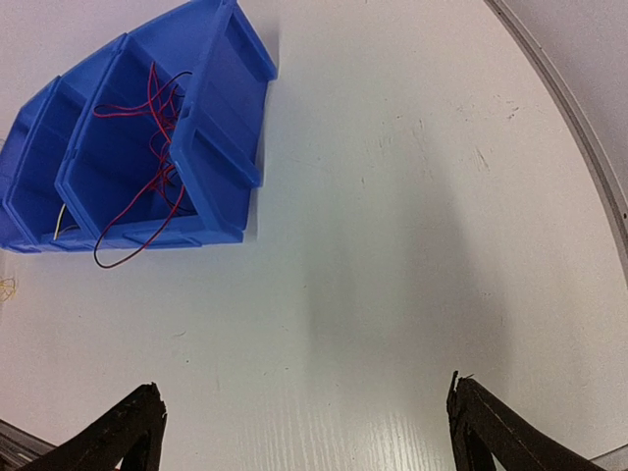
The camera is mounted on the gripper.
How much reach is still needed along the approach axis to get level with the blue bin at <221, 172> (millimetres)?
190 mm
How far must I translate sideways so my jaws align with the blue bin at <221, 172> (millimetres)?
64 mm left
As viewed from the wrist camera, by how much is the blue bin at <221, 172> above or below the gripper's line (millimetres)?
20 mm up
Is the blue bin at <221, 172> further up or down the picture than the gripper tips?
up
